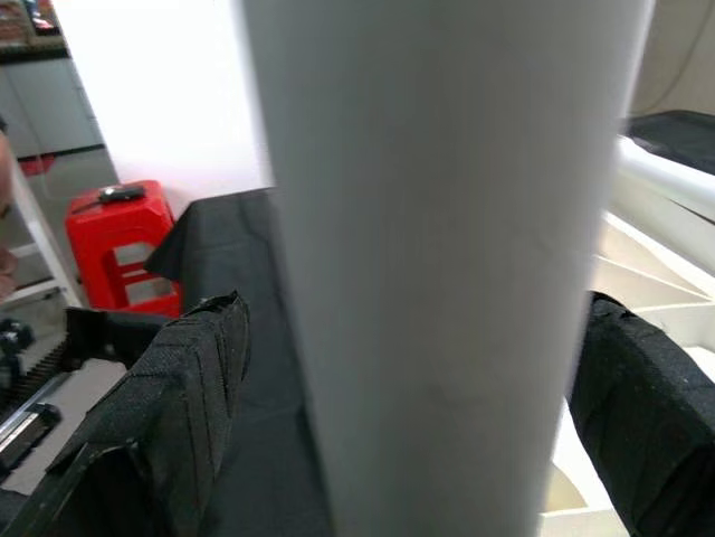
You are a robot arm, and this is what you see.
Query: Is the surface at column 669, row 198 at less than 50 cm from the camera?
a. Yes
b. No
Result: a.
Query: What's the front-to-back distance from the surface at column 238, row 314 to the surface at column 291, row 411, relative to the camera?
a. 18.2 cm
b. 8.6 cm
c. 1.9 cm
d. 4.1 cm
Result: a.
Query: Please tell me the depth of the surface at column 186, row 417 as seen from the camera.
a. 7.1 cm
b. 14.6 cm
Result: a.
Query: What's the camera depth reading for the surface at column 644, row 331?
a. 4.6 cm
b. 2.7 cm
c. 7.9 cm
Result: c.
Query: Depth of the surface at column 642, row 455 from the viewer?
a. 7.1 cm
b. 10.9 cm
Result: a.
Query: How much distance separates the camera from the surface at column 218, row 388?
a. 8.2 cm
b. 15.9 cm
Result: a.
